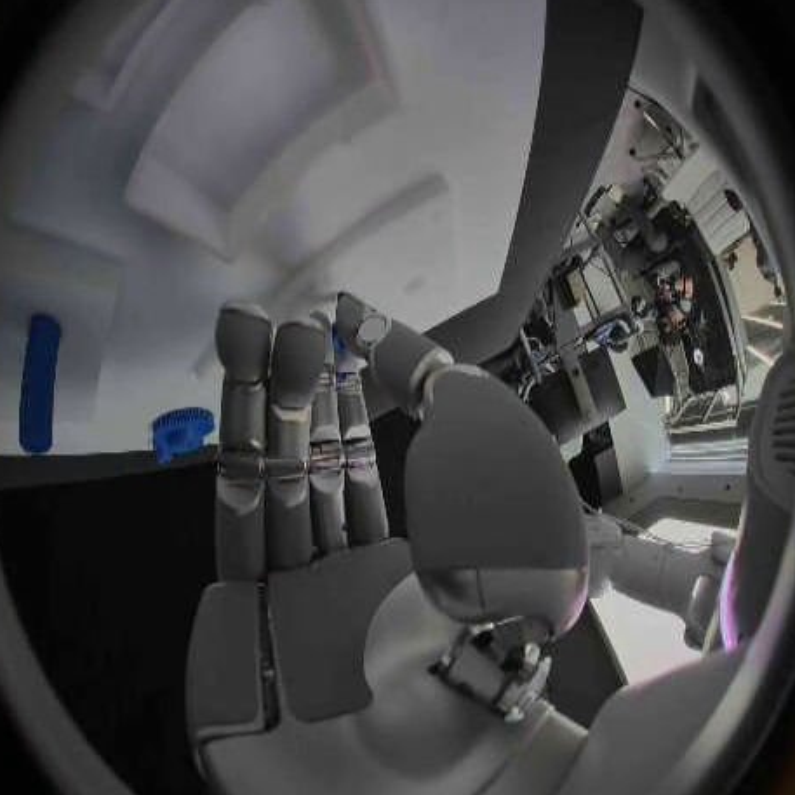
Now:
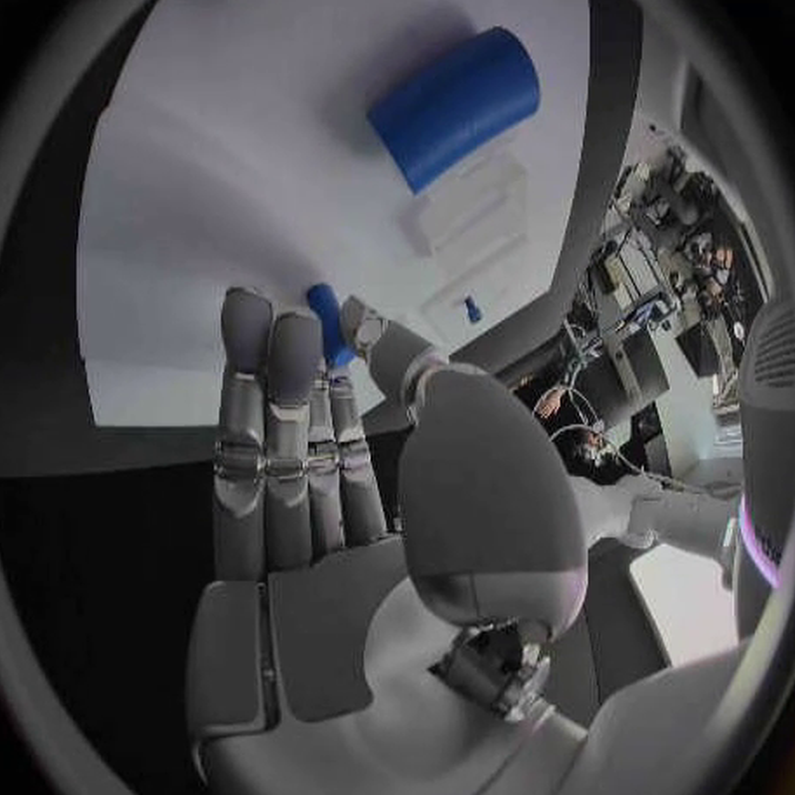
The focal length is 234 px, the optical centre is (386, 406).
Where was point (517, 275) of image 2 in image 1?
[442, 262]
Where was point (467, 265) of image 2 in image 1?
[323, 233]
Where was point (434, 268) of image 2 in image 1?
[255, 242]
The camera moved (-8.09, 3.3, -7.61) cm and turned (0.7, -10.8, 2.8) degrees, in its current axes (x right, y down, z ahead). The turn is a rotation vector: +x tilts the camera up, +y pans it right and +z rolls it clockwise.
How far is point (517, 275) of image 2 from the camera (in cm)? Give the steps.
In image 1: (442, 262)
Lens distortion: too large to triangulate
Depth ≈ 21.8 cm
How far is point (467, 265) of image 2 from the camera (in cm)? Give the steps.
In image 1: (323, 233)
Lens distortion: too large to triangulate
Depth ≈ 17.5 cm
